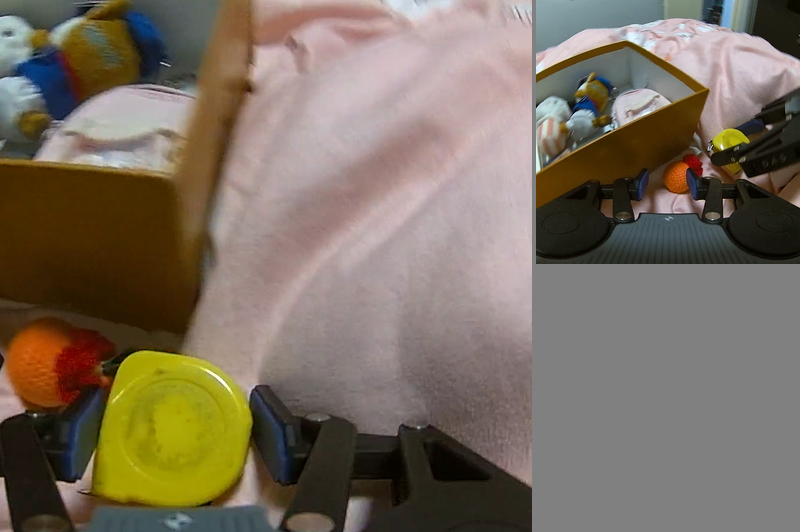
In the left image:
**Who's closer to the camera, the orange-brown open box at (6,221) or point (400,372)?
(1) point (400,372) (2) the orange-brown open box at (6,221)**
(1) point (400,372)

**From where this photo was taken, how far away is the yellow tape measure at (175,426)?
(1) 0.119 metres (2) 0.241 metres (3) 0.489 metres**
(1) 0.119 metres

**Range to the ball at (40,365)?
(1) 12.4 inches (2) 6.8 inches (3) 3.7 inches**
(2) 6.8 inches

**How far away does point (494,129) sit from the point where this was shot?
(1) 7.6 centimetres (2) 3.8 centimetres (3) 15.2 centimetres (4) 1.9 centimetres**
(3) 15.2 centimetres

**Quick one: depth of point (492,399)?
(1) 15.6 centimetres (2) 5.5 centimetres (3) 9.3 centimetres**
(3) 9.3 centimetres

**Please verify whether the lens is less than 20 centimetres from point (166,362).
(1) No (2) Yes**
(2) Yes

